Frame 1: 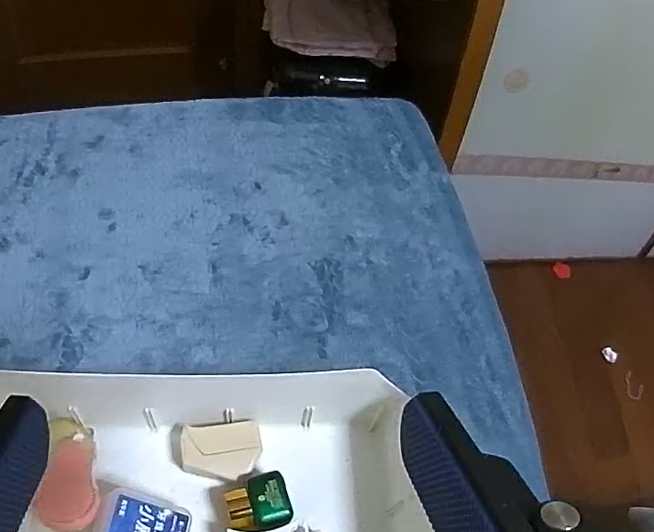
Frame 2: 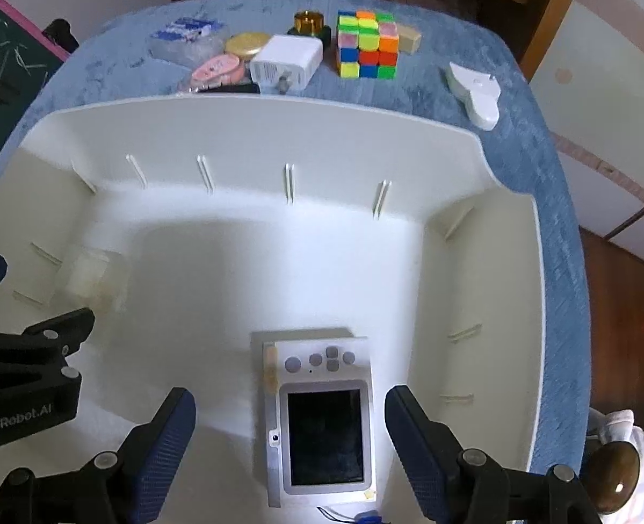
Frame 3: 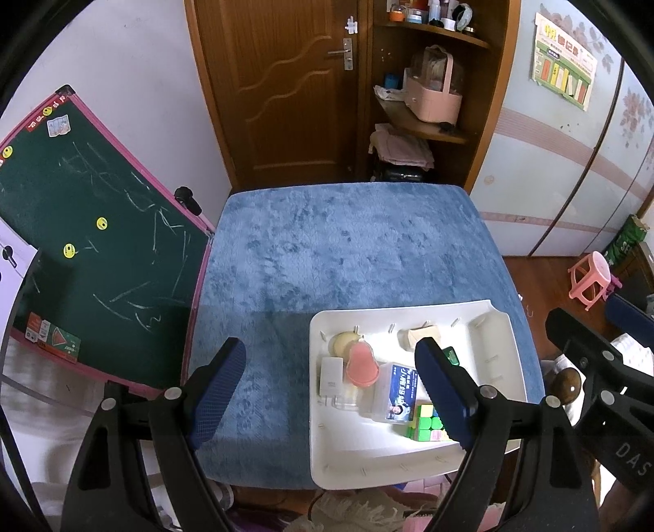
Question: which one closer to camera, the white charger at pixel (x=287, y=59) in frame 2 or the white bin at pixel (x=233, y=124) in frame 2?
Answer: white bin

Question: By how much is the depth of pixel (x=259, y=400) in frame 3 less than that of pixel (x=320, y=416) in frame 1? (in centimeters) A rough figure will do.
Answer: 7

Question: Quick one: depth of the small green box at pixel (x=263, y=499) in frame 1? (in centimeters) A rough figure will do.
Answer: 35

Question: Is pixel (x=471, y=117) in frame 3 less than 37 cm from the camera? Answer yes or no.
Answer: No

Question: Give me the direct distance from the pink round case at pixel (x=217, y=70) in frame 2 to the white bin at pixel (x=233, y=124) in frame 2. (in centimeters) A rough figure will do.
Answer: 15

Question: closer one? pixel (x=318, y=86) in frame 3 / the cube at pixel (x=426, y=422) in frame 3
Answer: cube at pixel (x=426, y=422) in frame 3

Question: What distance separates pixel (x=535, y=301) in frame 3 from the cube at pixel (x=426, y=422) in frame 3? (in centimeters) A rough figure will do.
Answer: 139

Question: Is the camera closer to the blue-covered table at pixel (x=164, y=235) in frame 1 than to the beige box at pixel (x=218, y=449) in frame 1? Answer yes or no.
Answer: No

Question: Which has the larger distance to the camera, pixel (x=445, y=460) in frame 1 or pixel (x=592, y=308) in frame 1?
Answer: pixel (x=592, y=308) in frame 1

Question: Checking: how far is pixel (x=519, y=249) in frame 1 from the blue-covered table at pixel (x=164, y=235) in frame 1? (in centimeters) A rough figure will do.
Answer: 108

